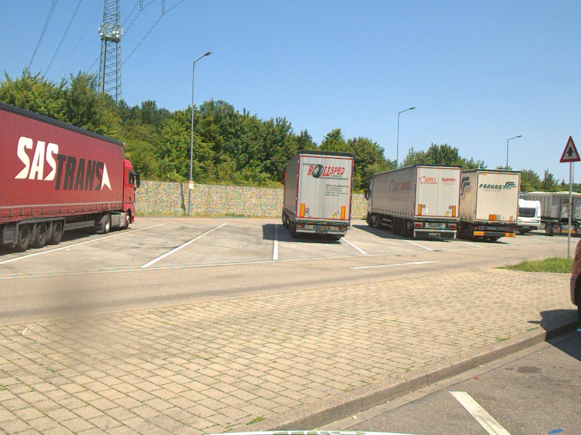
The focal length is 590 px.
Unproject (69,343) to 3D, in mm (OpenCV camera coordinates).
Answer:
(-2307, 1252, 6118)

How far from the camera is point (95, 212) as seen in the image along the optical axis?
24.8 metres

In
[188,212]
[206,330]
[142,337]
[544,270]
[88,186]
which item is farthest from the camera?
[188,212]

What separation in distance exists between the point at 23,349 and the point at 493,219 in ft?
102

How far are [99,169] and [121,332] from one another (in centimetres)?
1900

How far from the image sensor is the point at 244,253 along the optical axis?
2037cm

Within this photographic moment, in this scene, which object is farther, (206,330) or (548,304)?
(548,304)

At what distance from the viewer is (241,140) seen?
188 ft

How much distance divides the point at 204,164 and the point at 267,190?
6508mm

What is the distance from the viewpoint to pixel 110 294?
407 inches

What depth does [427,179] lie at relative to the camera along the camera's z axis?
1263 inches

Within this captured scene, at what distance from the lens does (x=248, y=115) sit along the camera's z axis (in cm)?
6149

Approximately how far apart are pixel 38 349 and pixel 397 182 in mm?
32627

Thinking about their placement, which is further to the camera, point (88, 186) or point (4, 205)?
point (88, 186)

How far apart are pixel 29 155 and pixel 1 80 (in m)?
28.3

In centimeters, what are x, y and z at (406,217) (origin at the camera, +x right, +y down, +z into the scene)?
(673, -2, 3415)

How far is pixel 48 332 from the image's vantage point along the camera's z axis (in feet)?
21.2

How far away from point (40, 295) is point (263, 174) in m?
47.9

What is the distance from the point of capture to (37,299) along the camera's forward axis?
9559 mm

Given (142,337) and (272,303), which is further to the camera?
(272,303)

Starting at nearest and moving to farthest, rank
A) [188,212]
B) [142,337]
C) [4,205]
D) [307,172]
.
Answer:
[142,337], [4,205], [307,172], [188,212]

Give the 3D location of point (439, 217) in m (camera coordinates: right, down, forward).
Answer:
(8.15, -0.01, 32.17)

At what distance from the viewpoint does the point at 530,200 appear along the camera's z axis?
45.3 meters
